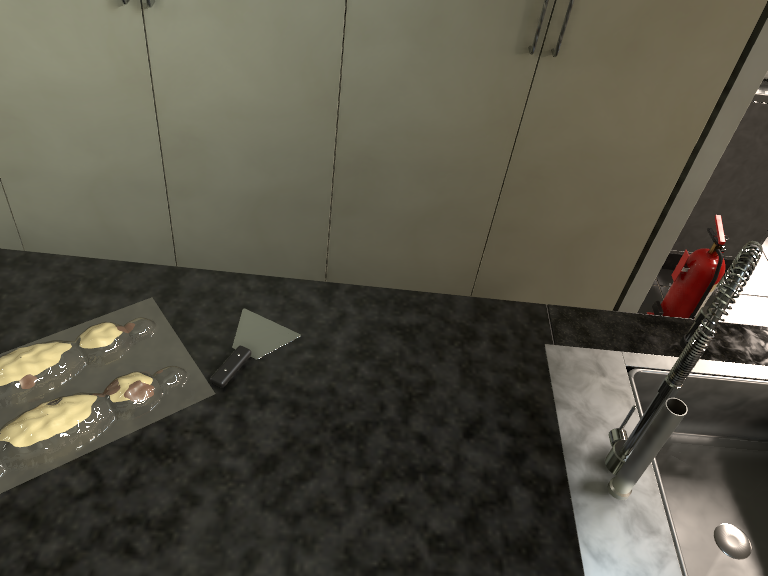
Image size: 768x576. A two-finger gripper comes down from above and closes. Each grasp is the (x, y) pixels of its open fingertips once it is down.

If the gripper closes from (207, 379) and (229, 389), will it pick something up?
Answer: No

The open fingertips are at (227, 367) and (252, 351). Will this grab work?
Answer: No

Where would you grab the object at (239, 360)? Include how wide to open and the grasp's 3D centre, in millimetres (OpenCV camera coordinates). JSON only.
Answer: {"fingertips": [[218, 359], [246, 375]], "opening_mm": 70, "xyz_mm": [-304, 159, 1401]}

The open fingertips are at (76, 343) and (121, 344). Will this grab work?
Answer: Yes

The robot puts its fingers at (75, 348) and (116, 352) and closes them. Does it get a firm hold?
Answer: Yes

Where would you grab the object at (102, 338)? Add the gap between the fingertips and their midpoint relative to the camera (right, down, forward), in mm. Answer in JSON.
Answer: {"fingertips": [[77, 340], [124, 340]], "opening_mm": 90, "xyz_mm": [-567, 105, 1403]}

